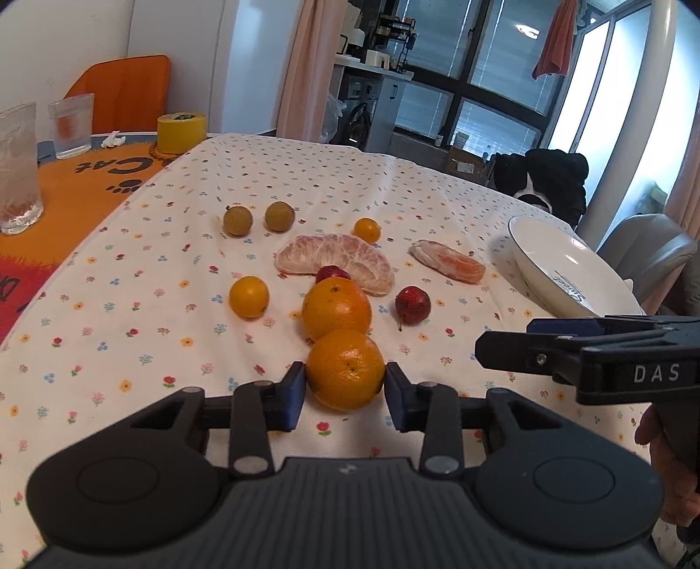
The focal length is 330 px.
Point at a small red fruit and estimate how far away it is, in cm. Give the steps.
Pixel: (411, 301)
Edge pixels: (409, 286), (416, 323)
Size in pixels = √((416 - 409)² + (323 - 286)²) = 38 px
Real size ≈ 2.6 cm
Distance from the camera = focal length × real size / size in pixels = 330 × 2.6 / 38 = 22.6 cm
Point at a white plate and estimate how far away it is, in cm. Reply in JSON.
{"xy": [574, 283], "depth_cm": 33.7}
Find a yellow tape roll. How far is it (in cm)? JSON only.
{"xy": [180, 131], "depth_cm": 37.7}
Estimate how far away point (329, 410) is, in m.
0.159
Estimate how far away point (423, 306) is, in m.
0.214
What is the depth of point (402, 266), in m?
0.279
